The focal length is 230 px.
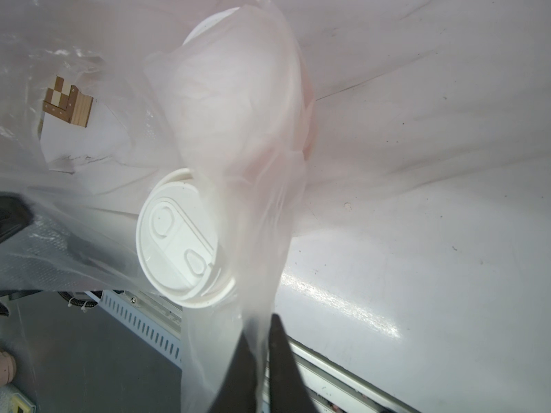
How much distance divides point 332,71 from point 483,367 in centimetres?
33.7

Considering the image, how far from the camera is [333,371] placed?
295mm

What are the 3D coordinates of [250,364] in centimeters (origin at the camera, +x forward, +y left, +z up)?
(6.9, 0.8, -4.3)

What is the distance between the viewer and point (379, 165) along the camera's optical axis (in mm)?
273

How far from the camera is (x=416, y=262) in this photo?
265 millimetres

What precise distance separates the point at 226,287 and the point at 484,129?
287mm

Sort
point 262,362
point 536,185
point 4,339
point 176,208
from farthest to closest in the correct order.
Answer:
1. point 4,339
2. point 536,185
3. point 176,208
4. point 262,362

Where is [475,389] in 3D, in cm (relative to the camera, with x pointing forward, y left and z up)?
(25.3, -20.0, -17.2)

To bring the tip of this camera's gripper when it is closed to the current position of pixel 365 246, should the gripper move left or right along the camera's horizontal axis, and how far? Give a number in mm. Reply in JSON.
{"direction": "right", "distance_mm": 110}

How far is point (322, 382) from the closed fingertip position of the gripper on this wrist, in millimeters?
264

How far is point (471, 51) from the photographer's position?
0.244m

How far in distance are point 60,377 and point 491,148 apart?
2.605 feet

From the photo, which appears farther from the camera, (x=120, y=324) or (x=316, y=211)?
(x=120, y=324)

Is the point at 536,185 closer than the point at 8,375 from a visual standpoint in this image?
Yes

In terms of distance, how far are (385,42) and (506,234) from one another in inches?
8.90

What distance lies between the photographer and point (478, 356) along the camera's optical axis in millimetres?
251

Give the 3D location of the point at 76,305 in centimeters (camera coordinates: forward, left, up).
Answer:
(44.4, 39.9, -18.5)

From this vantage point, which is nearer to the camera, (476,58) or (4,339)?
(476,58)

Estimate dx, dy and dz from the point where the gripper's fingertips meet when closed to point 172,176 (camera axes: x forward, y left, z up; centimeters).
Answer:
(3.7, 5.6, 6.4)

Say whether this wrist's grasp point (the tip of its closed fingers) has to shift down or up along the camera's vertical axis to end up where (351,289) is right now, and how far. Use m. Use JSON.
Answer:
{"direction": "down", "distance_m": 0.045}

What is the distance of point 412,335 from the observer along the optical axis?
0.880 feet

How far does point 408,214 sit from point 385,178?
0.044 metres

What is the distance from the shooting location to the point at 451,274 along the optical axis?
0.839 feet

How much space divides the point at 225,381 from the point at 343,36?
0.336m

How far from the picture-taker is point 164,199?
0.433ft

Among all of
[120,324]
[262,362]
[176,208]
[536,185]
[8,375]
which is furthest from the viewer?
[8,375]

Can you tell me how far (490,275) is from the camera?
0.807 feet
